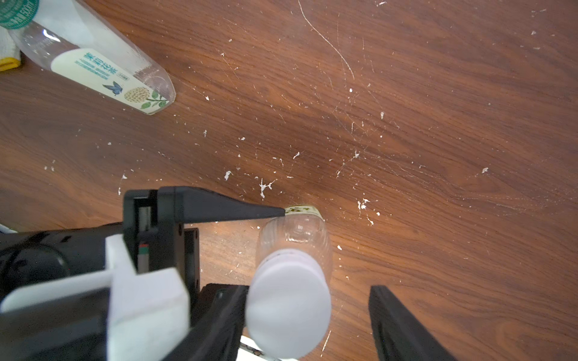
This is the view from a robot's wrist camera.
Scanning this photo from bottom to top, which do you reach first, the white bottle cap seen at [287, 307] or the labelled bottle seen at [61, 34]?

the white bottle cap

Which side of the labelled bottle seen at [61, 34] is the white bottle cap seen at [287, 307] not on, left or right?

left

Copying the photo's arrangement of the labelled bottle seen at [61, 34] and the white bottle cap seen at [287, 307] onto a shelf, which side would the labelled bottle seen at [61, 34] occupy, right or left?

left

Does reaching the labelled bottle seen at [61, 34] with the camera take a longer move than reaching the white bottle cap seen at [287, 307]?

yes

